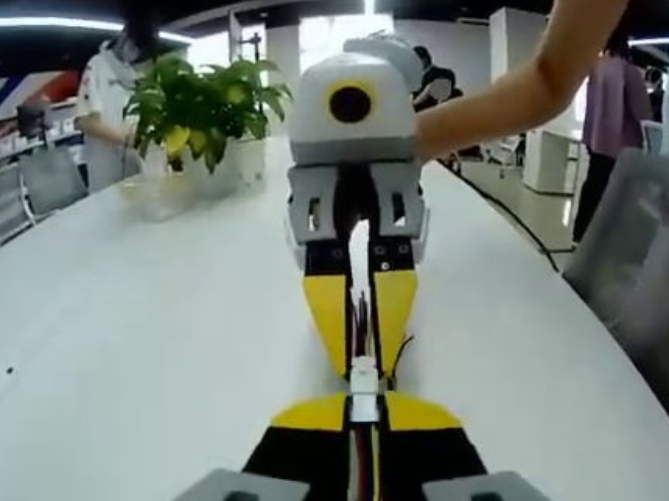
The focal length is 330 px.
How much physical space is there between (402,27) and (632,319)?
5.92m

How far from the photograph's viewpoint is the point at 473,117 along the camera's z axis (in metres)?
0.30

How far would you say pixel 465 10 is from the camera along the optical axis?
160.36 inches

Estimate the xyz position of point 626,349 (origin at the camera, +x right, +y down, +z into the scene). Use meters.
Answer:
(0.262, 0.095, 0.201)

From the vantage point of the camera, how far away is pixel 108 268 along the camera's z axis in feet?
1.32

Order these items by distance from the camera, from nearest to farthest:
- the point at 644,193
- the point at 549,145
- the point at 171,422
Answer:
the point at 171,422, the point at 644,193, the point at 549,145

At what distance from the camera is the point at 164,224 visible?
0.55 meters

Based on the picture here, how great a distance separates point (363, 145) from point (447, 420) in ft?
0.50

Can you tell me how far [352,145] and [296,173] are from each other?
0.127ft

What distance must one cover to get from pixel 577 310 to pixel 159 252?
53.2cm

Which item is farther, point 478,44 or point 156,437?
point 478,44

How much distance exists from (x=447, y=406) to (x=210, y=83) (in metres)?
0.65

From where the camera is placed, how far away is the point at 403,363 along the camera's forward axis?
0.23m

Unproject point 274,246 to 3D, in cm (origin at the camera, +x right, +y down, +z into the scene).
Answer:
(-7.9, -0.5, 43.0)

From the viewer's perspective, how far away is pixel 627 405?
0.14m

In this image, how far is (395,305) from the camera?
144 millimetres

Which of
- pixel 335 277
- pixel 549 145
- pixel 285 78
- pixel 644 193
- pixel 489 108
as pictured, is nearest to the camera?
pixel 335 277

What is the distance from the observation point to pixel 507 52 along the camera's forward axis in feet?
12.54

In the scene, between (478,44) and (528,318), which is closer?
(528,318)

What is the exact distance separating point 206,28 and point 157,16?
3.442 ft

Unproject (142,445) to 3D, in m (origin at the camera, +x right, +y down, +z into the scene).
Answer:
(-0.132, 0.129, 0.163)

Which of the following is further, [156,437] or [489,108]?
[489,108]

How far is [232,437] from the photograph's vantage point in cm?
17.7
